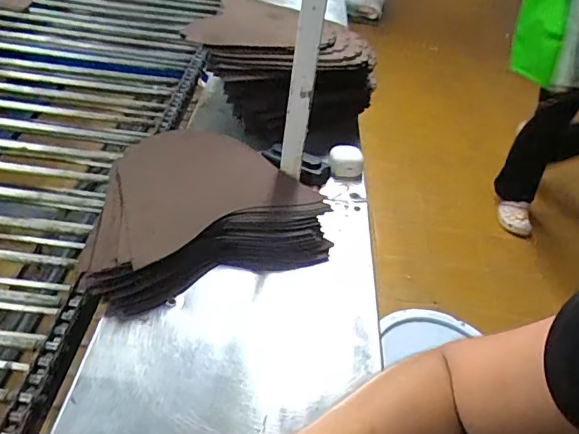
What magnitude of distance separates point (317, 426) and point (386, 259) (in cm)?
149.3

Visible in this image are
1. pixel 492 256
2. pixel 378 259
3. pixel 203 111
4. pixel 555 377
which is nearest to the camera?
pixel 555 377

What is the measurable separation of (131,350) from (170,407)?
76 millimetres

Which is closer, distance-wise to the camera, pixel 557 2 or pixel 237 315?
pixel 237 315

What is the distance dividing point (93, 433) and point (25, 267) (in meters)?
0.242

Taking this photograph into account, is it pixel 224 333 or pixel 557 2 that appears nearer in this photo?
pixel 224 333

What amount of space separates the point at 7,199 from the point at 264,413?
0.451 meters

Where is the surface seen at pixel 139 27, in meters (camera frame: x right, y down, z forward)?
(-0.367, -0.463, 1.208)

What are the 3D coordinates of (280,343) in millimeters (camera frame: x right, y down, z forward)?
(-9, 133, 524)

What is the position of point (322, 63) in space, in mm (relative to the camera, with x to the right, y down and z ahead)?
(50, -235, 755)

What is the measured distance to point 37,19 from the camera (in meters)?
1.161

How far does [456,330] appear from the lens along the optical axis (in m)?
1.058

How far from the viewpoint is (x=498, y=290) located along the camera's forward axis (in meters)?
1.974

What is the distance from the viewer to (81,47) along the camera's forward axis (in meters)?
1.085

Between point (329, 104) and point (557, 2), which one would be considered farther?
point (557, 2)

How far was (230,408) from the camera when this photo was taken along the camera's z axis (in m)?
0.463

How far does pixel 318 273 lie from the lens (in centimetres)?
61.2

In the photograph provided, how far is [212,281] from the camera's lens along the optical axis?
57.7 cm

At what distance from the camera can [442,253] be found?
1.874 metres

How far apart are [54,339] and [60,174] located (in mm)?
291

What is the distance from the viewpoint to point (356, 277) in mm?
621

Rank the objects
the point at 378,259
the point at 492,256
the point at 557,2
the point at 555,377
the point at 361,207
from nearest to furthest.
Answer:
the point at 555,377 < the point at 361,207 < the point at 557,2 < the point at 378,259 < the point at 492,256

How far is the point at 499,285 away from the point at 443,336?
1054 millimetres
